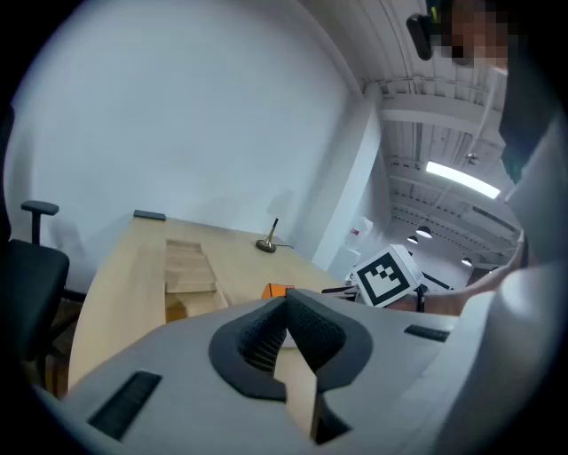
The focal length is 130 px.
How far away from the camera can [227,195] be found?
762mm

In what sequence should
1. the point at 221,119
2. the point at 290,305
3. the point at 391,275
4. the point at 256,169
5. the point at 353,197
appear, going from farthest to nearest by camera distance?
the point at 353,197 → the point at 256,169 → the point at 221,119 → the point at 391,275 → the point at 290,305

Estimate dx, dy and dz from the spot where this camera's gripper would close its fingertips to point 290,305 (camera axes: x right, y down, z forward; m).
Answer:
(-0.004, 0.008, -0.014)

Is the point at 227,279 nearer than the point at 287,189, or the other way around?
the point at 227,279

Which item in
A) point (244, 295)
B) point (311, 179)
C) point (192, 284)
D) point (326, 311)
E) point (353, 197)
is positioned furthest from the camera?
point (353, 197)

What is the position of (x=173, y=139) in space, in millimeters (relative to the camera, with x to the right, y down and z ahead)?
(-539, -419, 460)

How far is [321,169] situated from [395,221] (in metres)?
4.521

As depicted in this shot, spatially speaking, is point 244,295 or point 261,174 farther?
point 261,174

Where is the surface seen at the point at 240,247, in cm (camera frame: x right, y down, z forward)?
(-23.5, 11.1, 67.5)

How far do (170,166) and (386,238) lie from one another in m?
5.987

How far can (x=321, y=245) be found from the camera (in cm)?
129.2

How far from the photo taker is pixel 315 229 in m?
1.292

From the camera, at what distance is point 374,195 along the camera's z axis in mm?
2432

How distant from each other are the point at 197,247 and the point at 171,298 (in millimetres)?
211

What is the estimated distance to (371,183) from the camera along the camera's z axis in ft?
7.180

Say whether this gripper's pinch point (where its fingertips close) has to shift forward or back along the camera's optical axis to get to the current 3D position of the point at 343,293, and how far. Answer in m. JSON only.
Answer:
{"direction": "forward", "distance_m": 0.072}

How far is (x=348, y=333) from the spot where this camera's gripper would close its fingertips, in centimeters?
6.4

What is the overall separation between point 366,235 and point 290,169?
4.864 feet

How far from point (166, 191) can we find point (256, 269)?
1.958 feet

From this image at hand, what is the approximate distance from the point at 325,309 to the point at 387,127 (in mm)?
3266

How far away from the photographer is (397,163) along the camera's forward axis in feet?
8.413

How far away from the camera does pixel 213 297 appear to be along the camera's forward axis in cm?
25.6

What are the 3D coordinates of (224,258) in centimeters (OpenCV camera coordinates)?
(-25.1, 13.0, 50.9)

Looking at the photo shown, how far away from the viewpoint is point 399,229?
3.862 meters

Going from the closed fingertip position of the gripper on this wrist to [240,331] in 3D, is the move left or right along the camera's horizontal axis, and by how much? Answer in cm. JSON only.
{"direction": "left", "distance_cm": 3.1}

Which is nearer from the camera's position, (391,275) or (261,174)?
(391,275)

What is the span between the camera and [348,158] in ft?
3.913
